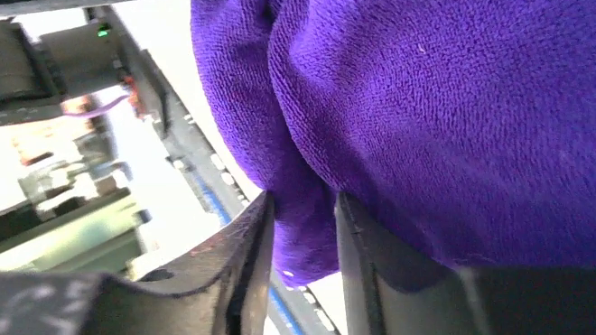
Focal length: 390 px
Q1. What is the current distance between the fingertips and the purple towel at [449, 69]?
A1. 76 mm

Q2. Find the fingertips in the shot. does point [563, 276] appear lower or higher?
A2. lower

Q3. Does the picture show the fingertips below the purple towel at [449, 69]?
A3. yes

